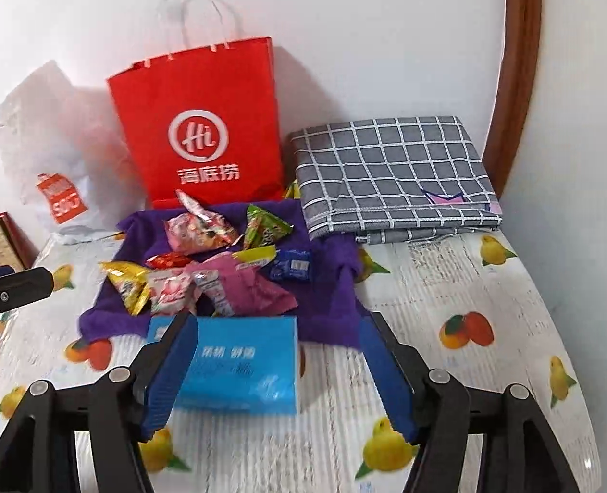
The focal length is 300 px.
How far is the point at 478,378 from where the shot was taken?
0.912ft

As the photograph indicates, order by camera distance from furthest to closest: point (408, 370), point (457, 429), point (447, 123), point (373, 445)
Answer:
point (447, 123), point (373, 445), point (408, 370), point (457, 429)

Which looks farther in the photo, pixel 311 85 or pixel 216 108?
pixel 311 85

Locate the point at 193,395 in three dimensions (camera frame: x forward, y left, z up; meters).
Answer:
(0.233, 0.098, -0.138)

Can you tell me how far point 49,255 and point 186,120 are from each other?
402mm

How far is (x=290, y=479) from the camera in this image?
21.7 cm

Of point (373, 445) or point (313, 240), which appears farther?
point (313, 240)

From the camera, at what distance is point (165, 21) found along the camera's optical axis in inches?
12.97

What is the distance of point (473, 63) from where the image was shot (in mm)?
422

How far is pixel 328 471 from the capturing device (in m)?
0.223

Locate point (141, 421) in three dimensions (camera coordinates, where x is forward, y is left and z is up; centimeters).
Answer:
(5.6, 3.9, -4.4)

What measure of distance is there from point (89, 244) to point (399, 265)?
53.7 centimetres

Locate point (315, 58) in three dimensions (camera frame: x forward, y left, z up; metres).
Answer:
(0.418, -0.026, 0.310)

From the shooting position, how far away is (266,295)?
1.092 feet

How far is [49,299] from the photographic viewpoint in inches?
13.94

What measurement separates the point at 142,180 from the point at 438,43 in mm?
568

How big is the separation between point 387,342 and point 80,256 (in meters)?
0.550

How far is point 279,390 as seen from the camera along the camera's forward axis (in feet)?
0.772

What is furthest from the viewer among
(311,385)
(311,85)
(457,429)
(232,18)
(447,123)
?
(447,123)

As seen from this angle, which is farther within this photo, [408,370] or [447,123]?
[447,123]

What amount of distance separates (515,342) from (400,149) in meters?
0.369

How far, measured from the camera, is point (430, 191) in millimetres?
450

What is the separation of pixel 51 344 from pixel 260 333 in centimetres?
33.2
